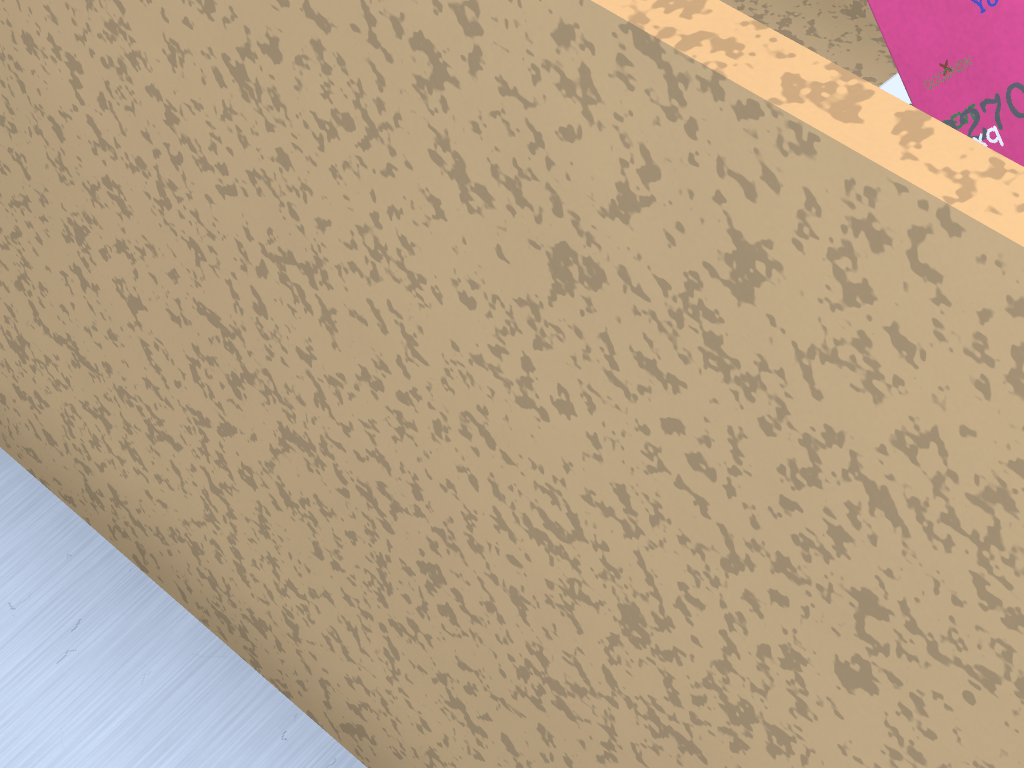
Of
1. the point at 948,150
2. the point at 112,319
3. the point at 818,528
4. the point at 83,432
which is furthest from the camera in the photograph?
the point at 83,432

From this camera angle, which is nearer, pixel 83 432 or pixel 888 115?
pixel 888 115

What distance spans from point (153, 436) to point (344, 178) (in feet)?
0.425

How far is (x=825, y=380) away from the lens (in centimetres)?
28.2

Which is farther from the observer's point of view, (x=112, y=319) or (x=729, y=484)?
(x=112, y=319)

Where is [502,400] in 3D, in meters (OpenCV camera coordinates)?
(-0.001, 0.002, 0.346)

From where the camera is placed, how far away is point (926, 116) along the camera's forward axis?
25.9cm

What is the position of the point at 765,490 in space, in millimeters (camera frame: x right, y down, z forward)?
(33, 14, 305)

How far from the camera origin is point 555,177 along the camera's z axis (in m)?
0.303

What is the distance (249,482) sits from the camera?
436 millimetres

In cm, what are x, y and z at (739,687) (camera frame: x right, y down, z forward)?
(3.2, 4.3, 33.9)

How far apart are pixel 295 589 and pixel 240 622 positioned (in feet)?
0.120

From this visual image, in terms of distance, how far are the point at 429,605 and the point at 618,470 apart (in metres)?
0.083

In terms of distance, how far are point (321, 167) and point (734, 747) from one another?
10.4cm

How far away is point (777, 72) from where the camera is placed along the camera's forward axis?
266 millimetres

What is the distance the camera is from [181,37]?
0.360 meters

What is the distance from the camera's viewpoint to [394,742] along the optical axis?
452 mm

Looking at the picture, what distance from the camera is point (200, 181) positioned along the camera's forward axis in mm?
383

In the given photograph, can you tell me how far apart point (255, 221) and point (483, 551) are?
6.3 cm

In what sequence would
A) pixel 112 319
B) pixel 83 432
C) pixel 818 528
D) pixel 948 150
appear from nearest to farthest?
1. pixel 948 150
2. pixel 818 528
3. pixel 112 319
4. pixel 83 432

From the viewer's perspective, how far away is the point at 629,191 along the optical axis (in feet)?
0.958

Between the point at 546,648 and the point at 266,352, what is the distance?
0.069 meters

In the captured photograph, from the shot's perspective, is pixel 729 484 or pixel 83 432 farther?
pixel 83 432
